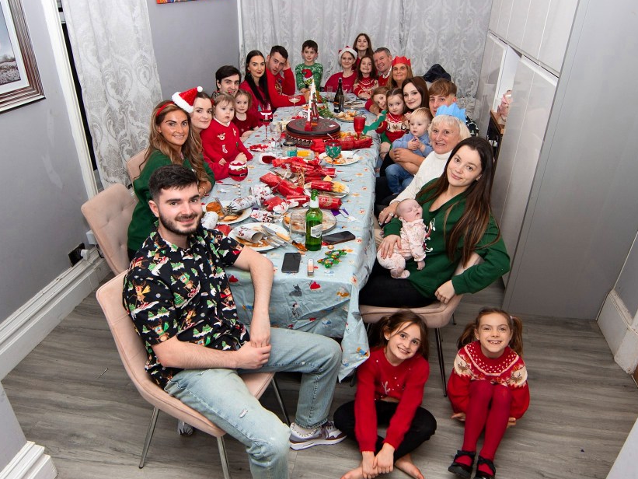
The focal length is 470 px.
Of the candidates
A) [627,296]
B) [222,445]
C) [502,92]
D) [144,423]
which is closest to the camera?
[222,445]

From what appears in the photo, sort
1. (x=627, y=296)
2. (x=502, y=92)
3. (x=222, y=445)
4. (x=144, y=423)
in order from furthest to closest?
(x=502, y=92) → (x=627, y=296) → (x=144, y=423) → (x=222, y=445)

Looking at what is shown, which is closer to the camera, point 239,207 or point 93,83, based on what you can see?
point 239,207

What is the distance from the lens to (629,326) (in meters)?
2.36

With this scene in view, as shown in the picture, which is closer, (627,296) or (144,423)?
(144,423)

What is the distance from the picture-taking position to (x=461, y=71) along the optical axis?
481cm

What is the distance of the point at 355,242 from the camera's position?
6.30 ft

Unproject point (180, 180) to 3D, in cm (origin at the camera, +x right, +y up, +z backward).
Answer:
(-45, 19, -154)

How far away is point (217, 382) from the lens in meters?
1.55

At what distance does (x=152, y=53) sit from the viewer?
118 inches

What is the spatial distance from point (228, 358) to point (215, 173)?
1.23 metres

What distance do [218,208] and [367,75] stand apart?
2.58 metres

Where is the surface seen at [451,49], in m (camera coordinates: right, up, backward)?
(1.32, 1.90, -4.74)

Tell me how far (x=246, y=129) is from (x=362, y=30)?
7.13 ft

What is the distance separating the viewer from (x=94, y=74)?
8.56 feet

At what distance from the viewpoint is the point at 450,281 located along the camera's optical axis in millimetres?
1976

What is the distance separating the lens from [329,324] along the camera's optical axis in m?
1.83

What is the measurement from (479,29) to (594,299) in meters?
3.06

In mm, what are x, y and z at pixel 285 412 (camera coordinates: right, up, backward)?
(-143, -738, -2016)

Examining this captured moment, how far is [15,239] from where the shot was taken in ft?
7.65

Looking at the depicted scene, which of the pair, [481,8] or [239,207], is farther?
[481,8]

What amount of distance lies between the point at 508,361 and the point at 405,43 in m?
3.77

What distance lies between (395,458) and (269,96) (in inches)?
115
